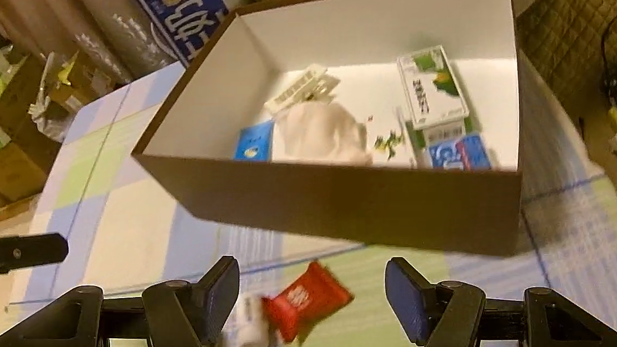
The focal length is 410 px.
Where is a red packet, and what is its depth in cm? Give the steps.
Pixel: (314, 296)
Edges: (272, 324), (335, 279)
Span in the image = sqrt((335 - 272)^2 + (324 - 279)^2) = 77 px
Real span ≈ 6.6 cm
Depth = focal length * real span / span in the image = 410 * 6.6 / 77 = 35.1 cm
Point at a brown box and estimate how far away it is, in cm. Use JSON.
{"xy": [362, 26], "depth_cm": 45.9}
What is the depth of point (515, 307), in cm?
8.2
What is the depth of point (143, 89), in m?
0.717
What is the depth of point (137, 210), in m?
0.507
